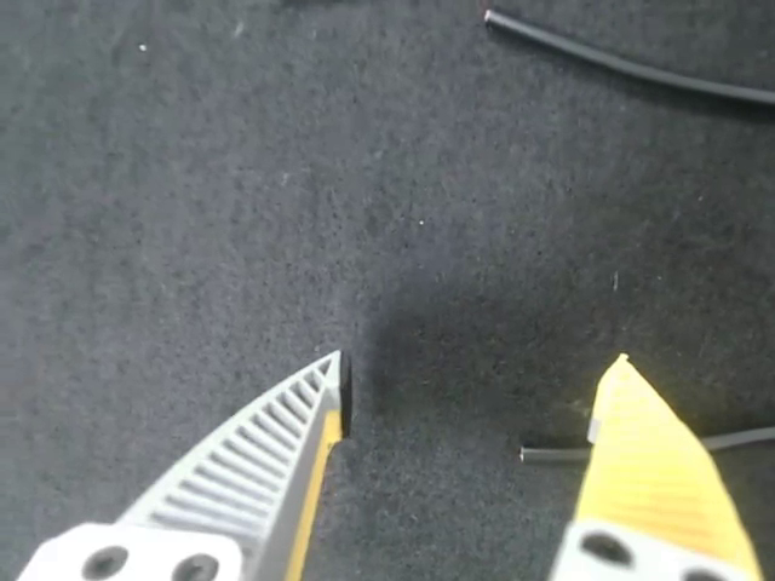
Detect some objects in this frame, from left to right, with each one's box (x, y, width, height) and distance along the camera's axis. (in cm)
1. black cable: [484, 8, 291, 97]; 12.0 cm
2. black cable: [519, 426, 256, 38]; 13.0 cm

